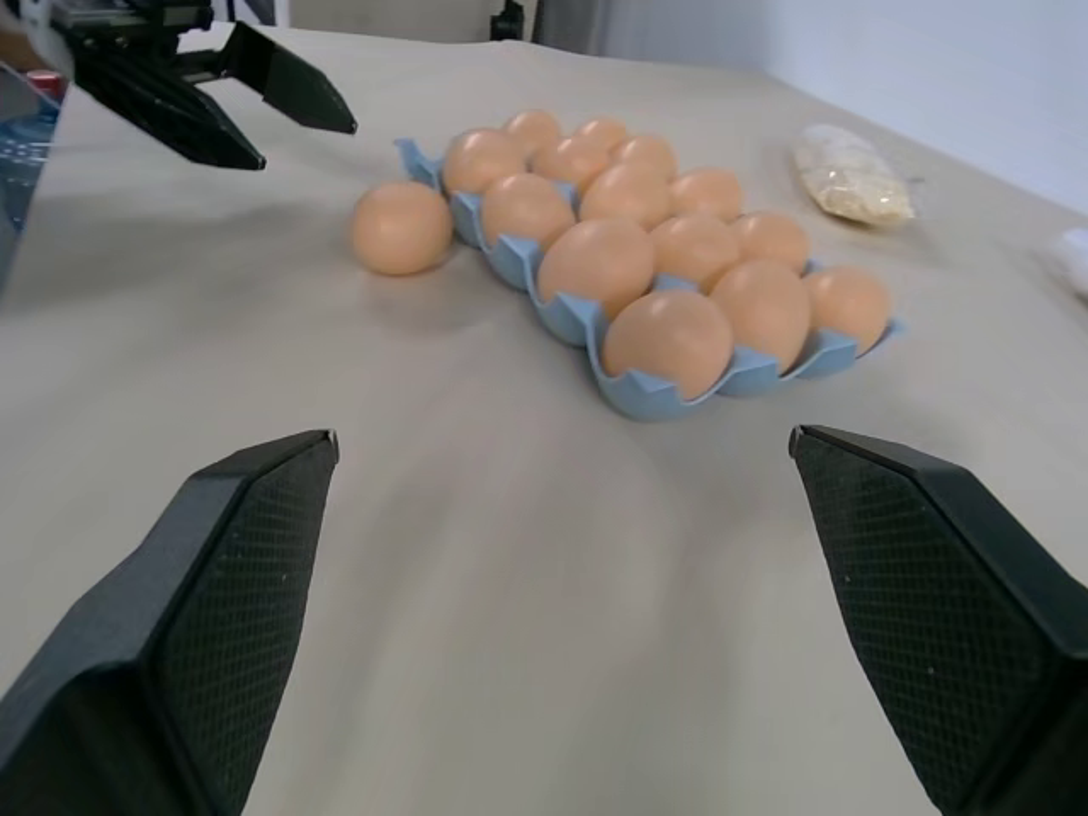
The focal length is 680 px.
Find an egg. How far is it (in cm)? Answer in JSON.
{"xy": [670, 335], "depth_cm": 22.2}
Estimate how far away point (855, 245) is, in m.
0.431
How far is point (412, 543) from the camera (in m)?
0.185
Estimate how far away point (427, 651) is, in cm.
15.9
